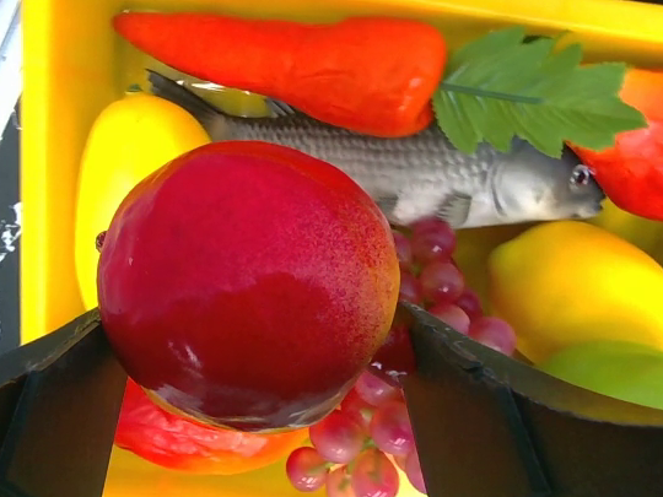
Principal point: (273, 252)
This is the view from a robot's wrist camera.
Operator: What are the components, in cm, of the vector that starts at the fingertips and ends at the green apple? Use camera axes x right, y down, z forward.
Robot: (11.9, 2.0, 1.0)
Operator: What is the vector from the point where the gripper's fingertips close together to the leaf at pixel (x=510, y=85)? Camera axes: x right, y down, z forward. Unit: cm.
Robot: (8.0, -7.4, 0.7)
